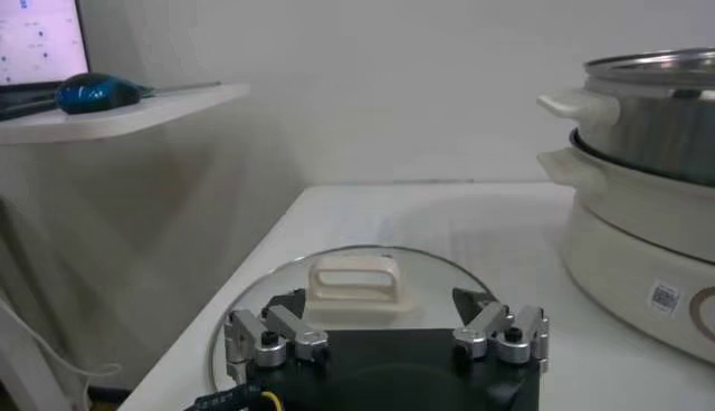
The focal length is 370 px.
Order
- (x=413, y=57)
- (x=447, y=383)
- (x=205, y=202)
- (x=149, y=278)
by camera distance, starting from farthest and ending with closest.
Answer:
(x=149, y=278) → (x=205, y=202) → (x=413, y=57) → (x=447, y=383)

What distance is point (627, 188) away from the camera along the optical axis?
0.293m

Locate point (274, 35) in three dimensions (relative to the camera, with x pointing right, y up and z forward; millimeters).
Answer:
(-152, 305, 641)

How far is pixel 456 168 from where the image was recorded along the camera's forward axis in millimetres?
686

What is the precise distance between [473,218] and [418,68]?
0.274 meters

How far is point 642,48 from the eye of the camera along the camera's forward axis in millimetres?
566

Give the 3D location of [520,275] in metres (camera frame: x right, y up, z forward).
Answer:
(0.179, -0.075, 0.413)

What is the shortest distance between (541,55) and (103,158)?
888 mm

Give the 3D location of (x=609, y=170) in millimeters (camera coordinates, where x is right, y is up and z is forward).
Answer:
(209, 33, 306)

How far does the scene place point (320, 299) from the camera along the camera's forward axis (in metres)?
0.361

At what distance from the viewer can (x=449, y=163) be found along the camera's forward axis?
68.5cm

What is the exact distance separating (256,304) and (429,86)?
458 mm

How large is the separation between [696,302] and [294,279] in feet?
1.210

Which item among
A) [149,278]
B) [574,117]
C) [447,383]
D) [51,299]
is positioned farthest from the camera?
[51,299]

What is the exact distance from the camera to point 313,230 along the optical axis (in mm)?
557

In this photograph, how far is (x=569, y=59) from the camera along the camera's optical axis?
587 millimetres

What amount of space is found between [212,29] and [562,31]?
59.0cm

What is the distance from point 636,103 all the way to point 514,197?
34.9 cm

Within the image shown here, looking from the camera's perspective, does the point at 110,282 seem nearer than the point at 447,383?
No

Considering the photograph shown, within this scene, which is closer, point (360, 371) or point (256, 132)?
point (360, 371)

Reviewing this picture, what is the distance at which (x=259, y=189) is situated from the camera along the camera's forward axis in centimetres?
76.6

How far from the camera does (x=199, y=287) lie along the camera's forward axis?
2.943 ft

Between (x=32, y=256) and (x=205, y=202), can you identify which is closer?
(x=205, y=202)
